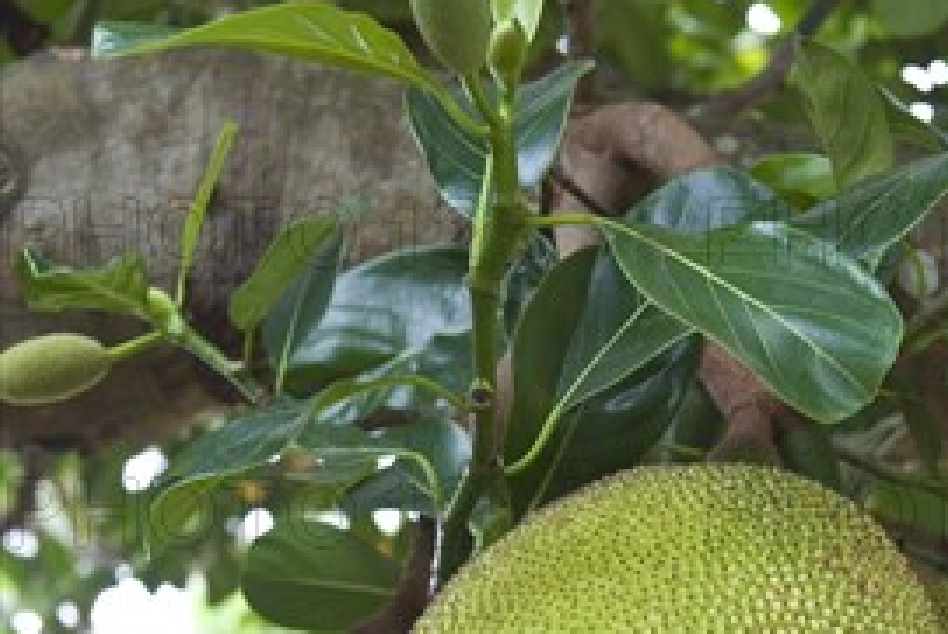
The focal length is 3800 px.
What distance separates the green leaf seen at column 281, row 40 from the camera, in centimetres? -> It's roughly 172 cm from the lens.
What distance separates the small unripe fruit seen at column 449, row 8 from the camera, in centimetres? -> It's roughly 164 cm from the lens.
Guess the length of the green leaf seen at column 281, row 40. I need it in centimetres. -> Roughly 14 cm.
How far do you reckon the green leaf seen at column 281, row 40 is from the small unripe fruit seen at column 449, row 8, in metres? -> Best guess: 0.11 m.
